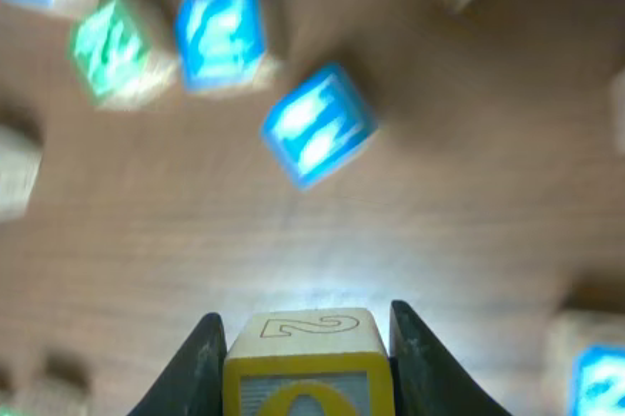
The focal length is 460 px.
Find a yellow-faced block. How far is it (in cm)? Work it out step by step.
Position in the image: (306, 372)
Endpoints: (224, 372), (390, 372)
Apparent span = 390 − 224 = 166 px
Actual span ≈ 2.9 cm
Distance from the camera = focal length × actual span ÷ apparent span = 460 × 2.9 ÷ 166 = 8.0 cm
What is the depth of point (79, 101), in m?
0.230
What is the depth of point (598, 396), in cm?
15.7
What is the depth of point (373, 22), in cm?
19.4
